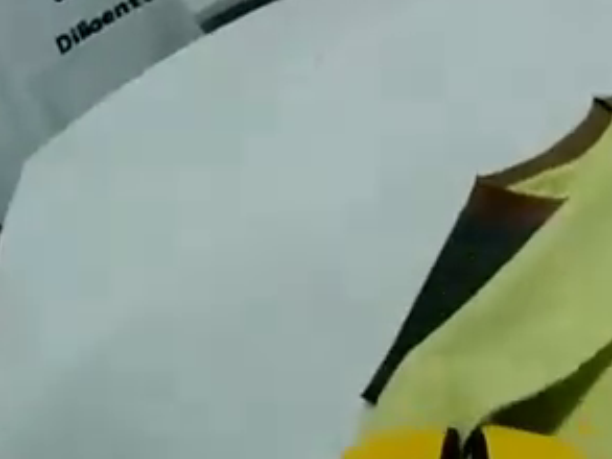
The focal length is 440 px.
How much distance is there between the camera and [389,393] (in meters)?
0.14

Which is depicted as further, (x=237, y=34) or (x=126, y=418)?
(x=237, y=34)

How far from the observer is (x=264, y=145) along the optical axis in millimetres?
371

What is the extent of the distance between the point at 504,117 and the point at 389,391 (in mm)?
212

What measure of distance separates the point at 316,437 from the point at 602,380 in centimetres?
11.1

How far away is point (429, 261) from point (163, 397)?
15.4 centimetres

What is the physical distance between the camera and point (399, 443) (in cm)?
9.4

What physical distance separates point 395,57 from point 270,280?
28.9 centimetres

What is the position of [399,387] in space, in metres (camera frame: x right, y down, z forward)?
(0.030, 0.053, 0.141)

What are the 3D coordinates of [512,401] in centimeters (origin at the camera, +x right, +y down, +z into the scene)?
(6.1, 5.5, 12.0)

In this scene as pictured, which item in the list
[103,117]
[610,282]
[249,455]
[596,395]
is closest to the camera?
[596,395]

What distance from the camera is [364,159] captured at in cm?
29.4

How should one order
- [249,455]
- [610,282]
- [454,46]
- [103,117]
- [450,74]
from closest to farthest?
1. [610,282]
2. [249,455]
3. [450,74]
4. [454,46]
5. [103,117]

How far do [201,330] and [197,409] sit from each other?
4.8 centimetres

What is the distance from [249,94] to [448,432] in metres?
0.45

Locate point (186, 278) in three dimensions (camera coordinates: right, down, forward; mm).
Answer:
(-77, 30, 275)

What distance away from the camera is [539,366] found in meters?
0.13

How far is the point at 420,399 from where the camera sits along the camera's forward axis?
131mm

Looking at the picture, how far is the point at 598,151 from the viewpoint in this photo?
20.4 cm

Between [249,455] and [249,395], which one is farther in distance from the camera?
[249,395]

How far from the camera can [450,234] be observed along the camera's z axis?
206mm

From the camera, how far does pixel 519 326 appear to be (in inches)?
5.50

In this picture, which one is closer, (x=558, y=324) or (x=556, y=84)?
(x=558, y=324)
